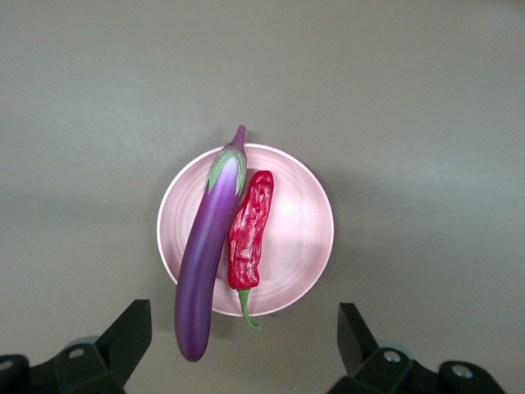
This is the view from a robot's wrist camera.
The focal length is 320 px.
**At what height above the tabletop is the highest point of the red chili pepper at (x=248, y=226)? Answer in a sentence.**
Measured up from the tabletop, the highest point of the red chili pepper at (x=248, y=226) is at 4.4 cm.

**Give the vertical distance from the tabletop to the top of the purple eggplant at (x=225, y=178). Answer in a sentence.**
Measured up from the tabletop, the highest point of the purple eggplant at (x=225, y=178) is at 7.3 cm.

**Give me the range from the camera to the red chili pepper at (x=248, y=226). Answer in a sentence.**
The red chili pepper at (x=248, y=226) sits 34.0 cm from the camera.

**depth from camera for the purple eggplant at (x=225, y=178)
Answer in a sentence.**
Looking through the camera, the purple eggplant at (x=225, y=178) is about 31.8 cm away.

